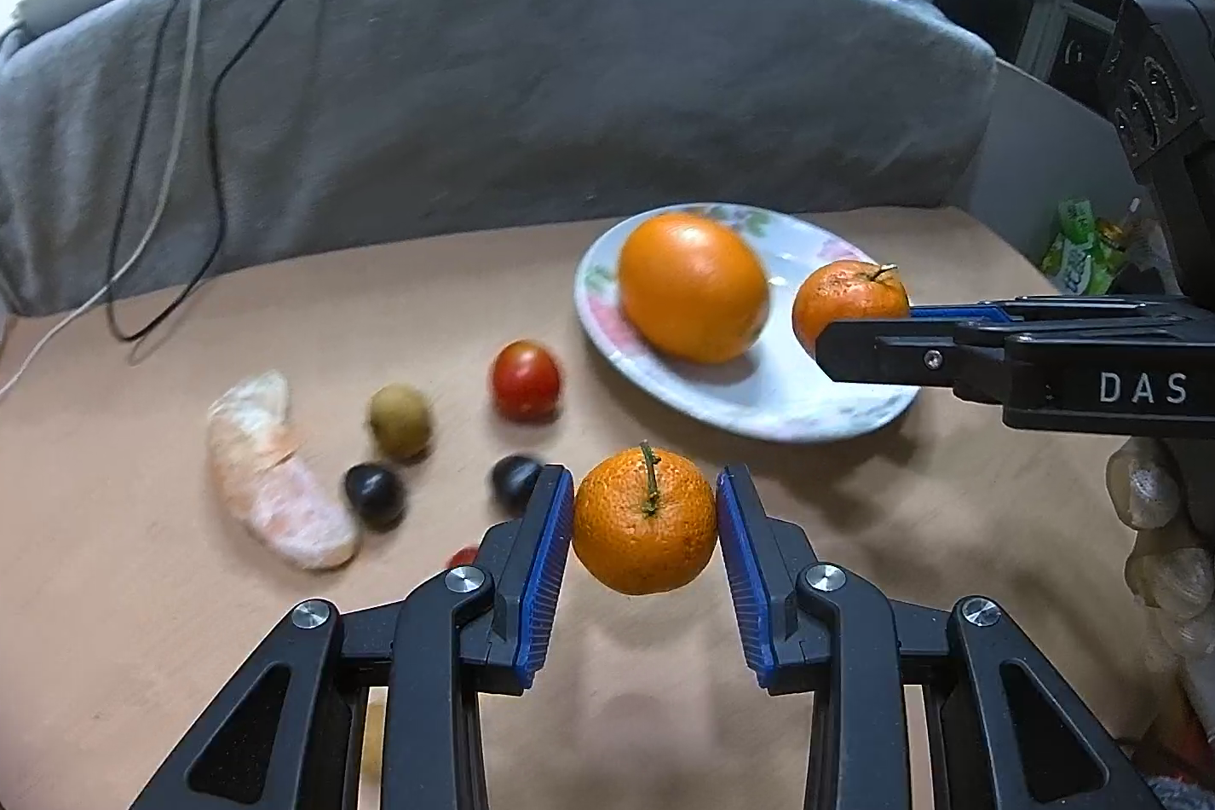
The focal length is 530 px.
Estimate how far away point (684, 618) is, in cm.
16.0
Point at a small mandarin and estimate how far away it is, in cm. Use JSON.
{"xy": [643, 520], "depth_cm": 10.9}
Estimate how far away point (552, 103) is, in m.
0.273
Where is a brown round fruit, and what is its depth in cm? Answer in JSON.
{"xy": [398, 420], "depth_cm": 17.8}
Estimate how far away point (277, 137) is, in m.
0.219
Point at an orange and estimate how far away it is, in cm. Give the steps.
Pixel: (694, 286)
Endpoints: (617, 272), (769, 303)
Size in pixels = √((769 − 617)² + (303 − 272)²) = 155 px
Physical size ≈ 6.8 cm
Distance from the camera = focal length × physical size ÷ size in pixels = 530 × 6.8 ÷ 155 = 23.3 cm
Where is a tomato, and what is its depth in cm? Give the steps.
Pixel: (526, 379)
Endpoints: (526, 339), (526, 425)
Size in pixels = 425 − 339 = 86 px
Physical size ≈ 3.5 cm
Distance from the camera = focal length × physical size ÷ size in pixels = 530 × 3.5 ÷ 86 = 21.6 cm
